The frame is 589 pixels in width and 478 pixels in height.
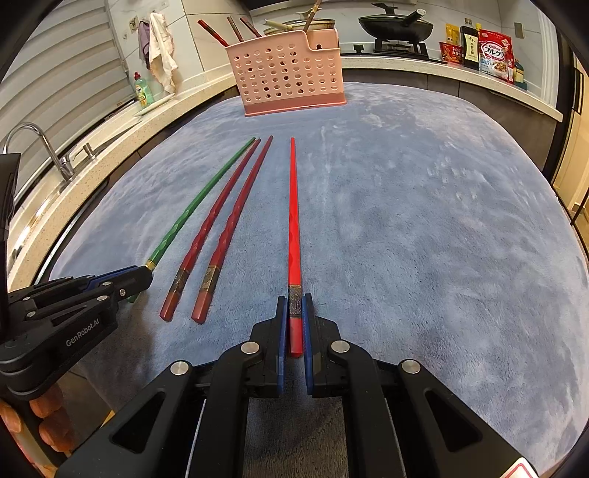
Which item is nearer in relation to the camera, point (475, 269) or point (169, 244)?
point (475, 269)

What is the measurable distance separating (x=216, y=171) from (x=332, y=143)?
13.5cm

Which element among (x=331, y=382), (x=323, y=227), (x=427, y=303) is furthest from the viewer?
(x=323, y=227)

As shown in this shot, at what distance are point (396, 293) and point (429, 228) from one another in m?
0.059

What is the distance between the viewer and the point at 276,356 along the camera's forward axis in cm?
7.3

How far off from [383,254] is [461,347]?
7.6 cm

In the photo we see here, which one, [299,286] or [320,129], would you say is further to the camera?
[320,129]

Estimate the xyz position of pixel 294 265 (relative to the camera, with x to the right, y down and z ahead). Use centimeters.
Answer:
(-0.1, 1.1, 13.9)

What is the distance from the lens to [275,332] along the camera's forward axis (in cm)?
8.6

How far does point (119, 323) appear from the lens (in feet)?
0.444

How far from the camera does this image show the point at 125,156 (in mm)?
368

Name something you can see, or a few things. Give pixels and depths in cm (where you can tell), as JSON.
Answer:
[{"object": "dark red chopsticks", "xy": [206, 227], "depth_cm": 17.8}, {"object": "stone counter", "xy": [110, 135]}, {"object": "green chopstick", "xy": [196, 202], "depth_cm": 20.5}, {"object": "black pan", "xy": [396, 26]}, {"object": "bright red chopstick", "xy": [293, 220], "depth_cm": 16.6}, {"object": "pink perforated utensil holder", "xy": [290, 74], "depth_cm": 29.2}]

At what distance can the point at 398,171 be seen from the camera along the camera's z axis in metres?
0.187

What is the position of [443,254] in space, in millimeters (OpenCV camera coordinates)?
(97, 5, 128)

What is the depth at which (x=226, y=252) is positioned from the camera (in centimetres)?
16.0

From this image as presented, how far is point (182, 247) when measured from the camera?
0.566 ft

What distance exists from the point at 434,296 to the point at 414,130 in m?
0.230

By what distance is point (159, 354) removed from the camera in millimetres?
117
